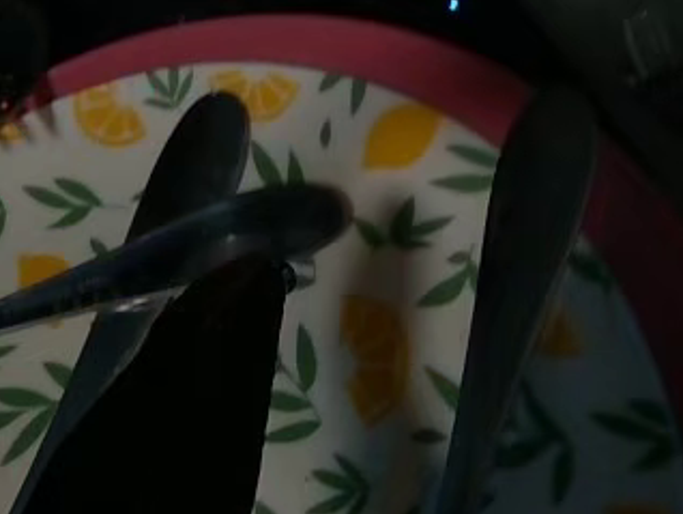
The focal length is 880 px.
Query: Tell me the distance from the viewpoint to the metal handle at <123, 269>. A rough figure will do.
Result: It's 19 cm away.
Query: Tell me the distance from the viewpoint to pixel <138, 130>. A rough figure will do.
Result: It's 20 cm away.
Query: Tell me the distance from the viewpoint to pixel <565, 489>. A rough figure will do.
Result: It's 16 cm away.
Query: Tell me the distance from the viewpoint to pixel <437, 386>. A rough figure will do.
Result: It's 17 cm away.
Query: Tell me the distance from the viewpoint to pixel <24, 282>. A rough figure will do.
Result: It's 20 cm away.
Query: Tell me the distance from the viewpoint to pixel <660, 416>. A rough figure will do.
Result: It's 15 cm away.
